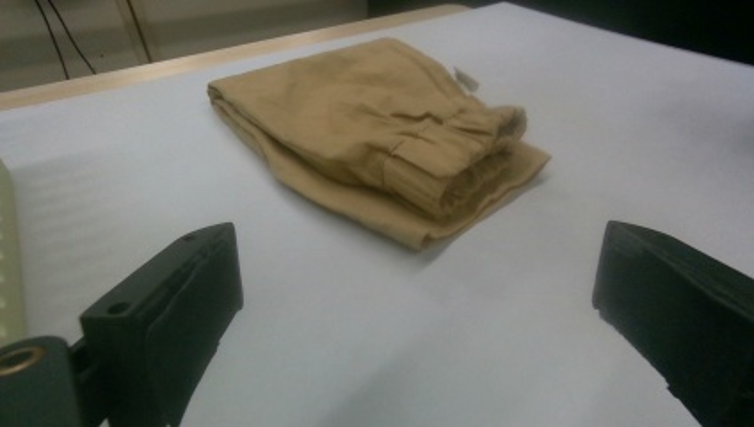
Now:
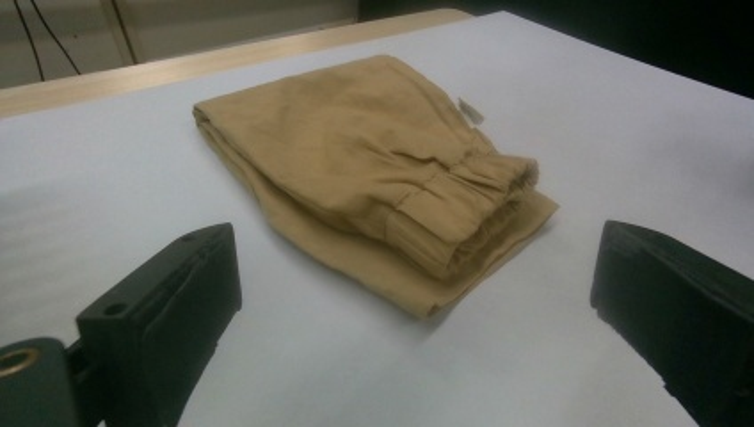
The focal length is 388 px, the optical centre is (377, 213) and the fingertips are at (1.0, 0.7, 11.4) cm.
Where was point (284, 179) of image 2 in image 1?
[289, 137]
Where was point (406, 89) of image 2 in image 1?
[405, 65]
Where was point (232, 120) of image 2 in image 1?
[242, 92]
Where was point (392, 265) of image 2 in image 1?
[389, 207]
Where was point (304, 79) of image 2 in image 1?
[311, 60]
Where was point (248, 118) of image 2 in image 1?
[257, 91]
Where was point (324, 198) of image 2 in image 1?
[326, 150]
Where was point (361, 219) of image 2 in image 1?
[361, 167]
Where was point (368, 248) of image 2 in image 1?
[368, 196]
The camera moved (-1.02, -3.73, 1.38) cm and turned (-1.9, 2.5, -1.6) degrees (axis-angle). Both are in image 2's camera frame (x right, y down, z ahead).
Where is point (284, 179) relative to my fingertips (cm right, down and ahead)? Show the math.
Match in image 1: (289, 137)
Lens distortion: small
With the camera's turn undone = (289, 137) rotated by (1.9, -2.5, 1.6) degrees = (273, 120)
Shift in y = 120 − 179 = -59 px
Pixels from centre = 120 − 213 = -93 px
Depth = (focal length × move down − pixels from centre × move ahead) ÷ shift = (388 × (-3.73) − (-93) × 1.38) ÷ (-59) = (-1447.24 − (-128.34)) ÷ (-59) = -1318.9 ÷ (-59) = 22.4 cm
Right of the camera = (x − centre x) × depth ÷ focal length = (284 − 377) × 22.4 ÷ 388 = -5.4 cm
Down from the camera = (y − centre y) × depth ÷ focal length = (179 − 213) × 22.4 ÷ 388 = -2.0 cm
Offset = (right, down, depth) − fingertips = (-5.4, -2.0, 22.4) − (1.0, 0.7, 11.4) = (-6.4, -2.7, 11.0) cm
Between the fingers? no
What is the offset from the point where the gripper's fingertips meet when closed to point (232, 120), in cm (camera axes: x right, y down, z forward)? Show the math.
Match in image 1: (242, 92)
Lens distortion: small
With the camera's turn undone = (242, 92) rotated by (1.9, -2.5, 1.6) degrees = (225, 72)
Shift in y = 72 − 120 = -48 px
Pixels from centre = 72 − 213 = -141 px
Depth = (focal length × move down − pixels from centre × move ahead) ÷ shift = (388 × (-3.73) − (-141) × 1.38) ÷ (-48) = (-1447.24 − (-194.58)) ÷ (-48) = -1252.66 ÷ (-48) = 26.1 cm
Right of the camera ≈ -9.9 cm
Down from the camera ≈ -6.4 cm
Offset = (right, down, depth) − fingertips = (-9.9, -6.4, 26.1) − (1.0, 0.7, 11.4) = (-10.9, -7.1, 14.7) cm
Between the fingers? no
